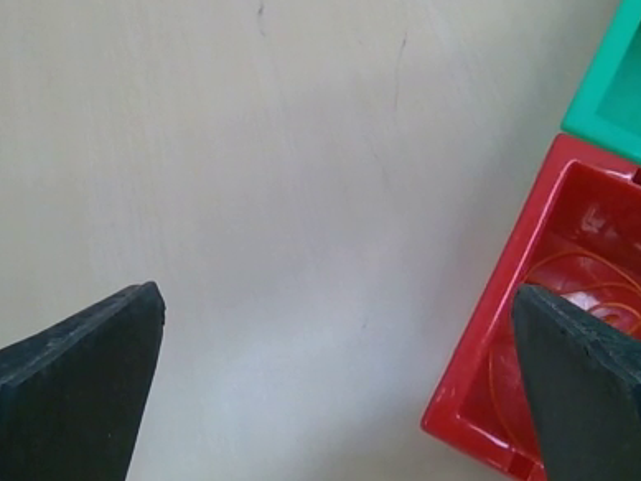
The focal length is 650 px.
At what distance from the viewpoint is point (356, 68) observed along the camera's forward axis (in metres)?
0.330

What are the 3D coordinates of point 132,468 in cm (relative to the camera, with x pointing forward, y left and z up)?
(29.2, 8.3, -10.1)

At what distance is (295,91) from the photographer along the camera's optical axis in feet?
1.083

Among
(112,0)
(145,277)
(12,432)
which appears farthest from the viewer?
(112,0)

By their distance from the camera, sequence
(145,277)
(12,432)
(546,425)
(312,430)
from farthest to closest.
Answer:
1. (145,277)
2. (312,430)
3. (546,425)
4. (12,432)

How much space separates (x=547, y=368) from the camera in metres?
0.124

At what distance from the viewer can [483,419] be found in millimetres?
280

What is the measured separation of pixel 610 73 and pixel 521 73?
3.41 inches

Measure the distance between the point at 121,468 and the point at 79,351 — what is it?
0.106 ft

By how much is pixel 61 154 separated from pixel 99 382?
0.244 meters

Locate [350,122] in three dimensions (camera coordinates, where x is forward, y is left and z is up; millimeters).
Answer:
(323, -15, 59)

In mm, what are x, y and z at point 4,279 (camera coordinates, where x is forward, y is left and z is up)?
(321, 153, -19)

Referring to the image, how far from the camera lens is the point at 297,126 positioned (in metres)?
0.325

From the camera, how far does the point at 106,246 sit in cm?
31.9

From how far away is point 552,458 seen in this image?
123 millimetres

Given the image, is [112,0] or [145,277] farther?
[112,0]

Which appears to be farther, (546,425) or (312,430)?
(312,430)

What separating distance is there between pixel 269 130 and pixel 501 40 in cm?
12.9

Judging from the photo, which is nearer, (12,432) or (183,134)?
(12,432)

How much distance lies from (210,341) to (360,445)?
8.3 centimetres

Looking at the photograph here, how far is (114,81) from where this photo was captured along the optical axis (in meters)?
0.343

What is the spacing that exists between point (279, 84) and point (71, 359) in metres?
0.245

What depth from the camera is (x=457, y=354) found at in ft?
0.718
